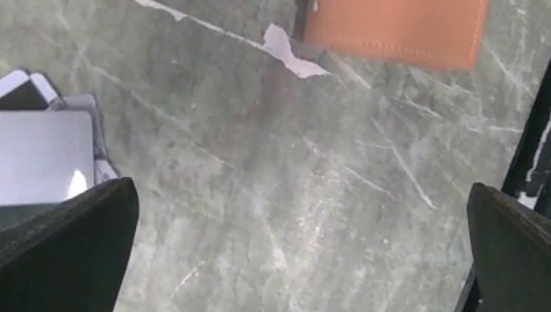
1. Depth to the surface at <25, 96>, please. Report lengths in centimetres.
Approximately 23.4cm.
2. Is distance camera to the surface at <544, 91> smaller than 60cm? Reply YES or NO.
YES
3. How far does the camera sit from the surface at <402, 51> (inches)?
I'd estimate 9.5in.
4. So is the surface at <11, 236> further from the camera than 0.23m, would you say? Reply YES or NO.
NO
